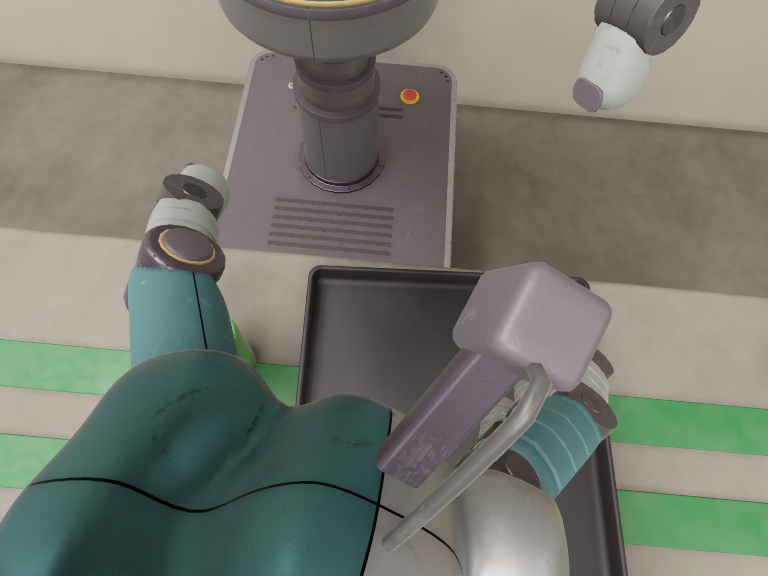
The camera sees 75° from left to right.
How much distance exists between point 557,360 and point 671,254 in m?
1.571

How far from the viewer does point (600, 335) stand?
85mm

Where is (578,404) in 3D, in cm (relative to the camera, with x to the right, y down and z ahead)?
(8.2, 4.9, 21.2)

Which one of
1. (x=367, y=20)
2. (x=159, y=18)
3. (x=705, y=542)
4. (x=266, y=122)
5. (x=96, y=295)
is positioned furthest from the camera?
(x=159, y=18)

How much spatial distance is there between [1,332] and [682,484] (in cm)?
65.8

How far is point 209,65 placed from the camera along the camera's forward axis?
155.3 centimetres

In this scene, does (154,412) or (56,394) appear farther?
(56,394)

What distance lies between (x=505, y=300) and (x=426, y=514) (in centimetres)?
4.1

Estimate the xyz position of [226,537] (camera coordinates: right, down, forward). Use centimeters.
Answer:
(-3.2, 5.1, 10.3)

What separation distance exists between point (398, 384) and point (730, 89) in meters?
1.563

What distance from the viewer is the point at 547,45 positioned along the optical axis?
138.4 centimetres

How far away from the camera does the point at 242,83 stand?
1612 millimetres

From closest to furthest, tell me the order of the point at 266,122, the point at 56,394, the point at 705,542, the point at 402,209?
1. the point at 705,542
2. the point at 56,394
3. the point at 402,209
4. the point at 266,122

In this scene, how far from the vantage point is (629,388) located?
0.489 metres

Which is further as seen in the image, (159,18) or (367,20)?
(159,18)

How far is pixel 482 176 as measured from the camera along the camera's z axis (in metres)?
1.513

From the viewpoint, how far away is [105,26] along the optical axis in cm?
145.0

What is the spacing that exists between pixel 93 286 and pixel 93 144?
1.230 m

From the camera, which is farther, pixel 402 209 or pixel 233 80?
pixel 233 80

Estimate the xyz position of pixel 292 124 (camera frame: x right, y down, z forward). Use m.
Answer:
(-0.222, -0.396, 1.215)

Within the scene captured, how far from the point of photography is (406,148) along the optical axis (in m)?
1.201

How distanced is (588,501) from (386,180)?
2.826ft

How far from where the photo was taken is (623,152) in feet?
5.137
